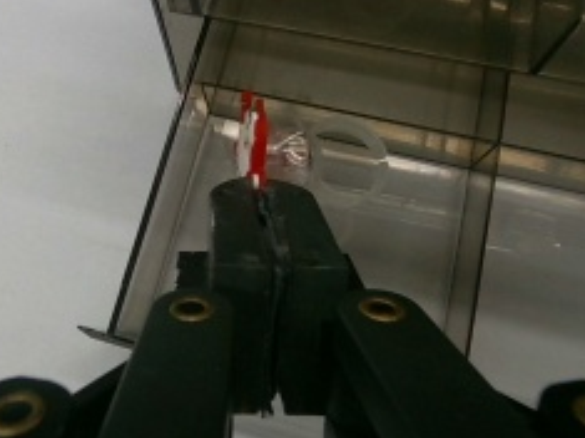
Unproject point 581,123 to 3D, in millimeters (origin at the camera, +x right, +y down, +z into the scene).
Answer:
(74, -25, 151)

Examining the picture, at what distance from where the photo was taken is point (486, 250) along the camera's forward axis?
145mm

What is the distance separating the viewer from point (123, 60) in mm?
158

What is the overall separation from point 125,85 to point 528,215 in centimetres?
11.6

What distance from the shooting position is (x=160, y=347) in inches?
2.48

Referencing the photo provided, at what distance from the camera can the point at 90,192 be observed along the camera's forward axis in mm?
146

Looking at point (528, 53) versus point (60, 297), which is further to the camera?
point (60, 297)

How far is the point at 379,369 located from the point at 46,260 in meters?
0.109

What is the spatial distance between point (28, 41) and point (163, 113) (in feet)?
0.173

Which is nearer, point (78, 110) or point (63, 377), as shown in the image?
point (63, 377)

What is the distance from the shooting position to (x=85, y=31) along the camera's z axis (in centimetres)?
16.1

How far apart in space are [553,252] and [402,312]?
87 mm

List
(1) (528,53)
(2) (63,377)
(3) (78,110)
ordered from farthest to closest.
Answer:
(3) (78,110), (2) (63,377), (1) (528,53)

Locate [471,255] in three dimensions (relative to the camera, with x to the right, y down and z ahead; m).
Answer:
(0.044, 0.009, 0.144)

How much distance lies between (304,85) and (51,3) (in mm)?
88

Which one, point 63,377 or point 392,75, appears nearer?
point 63,377

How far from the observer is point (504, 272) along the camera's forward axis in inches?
5.66

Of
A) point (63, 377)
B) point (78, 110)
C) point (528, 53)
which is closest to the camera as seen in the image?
point (528, 53)

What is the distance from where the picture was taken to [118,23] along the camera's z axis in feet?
0.531

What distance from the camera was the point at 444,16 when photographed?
0.104 metres

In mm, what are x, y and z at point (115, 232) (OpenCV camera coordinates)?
(-48, 4, 143)

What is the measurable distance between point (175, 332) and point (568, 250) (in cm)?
11.5

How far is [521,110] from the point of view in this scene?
0.152 metres
